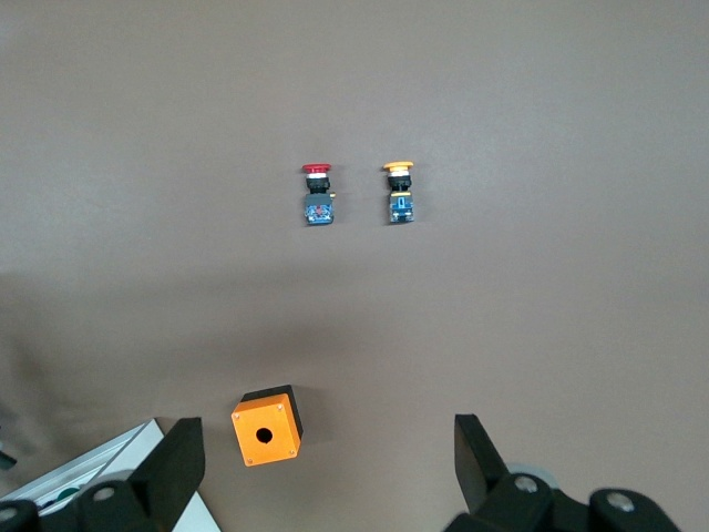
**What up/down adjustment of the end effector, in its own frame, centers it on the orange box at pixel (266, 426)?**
Shift 196 millimeters down to line up.

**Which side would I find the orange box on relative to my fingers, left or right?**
Left!

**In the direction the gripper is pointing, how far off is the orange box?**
Estimated 385 millimeters.

